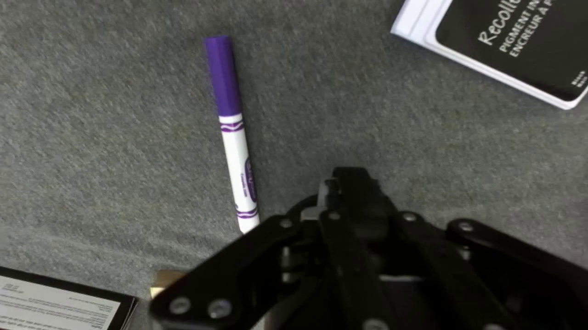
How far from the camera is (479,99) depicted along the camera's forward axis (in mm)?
218

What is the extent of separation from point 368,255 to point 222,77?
0.468ft

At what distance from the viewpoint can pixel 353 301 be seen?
7.6 cm

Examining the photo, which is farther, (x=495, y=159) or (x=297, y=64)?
(x=495, y=159)

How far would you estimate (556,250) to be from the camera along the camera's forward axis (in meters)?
0.279

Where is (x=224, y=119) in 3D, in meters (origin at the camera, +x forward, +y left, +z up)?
(0.210, 0.044, 0.030)

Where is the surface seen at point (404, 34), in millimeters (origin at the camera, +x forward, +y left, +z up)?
(184, -60, 73)

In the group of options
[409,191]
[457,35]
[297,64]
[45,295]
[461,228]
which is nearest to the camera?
[461,228]

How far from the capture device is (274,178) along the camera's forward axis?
0.244 metres

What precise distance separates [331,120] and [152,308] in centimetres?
16.9

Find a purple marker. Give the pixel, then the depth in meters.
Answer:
(234, 138), 0.217 meters

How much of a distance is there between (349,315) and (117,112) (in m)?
0.207

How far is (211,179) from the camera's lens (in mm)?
246

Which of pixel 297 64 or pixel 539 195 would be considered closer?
pixel 297 64

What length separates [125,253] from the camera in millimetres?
277

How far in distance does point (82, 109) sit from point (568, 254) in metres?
0.389

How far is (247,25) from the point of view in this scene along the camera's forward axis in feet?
0.646

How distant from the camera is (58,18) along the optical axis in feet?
0.635
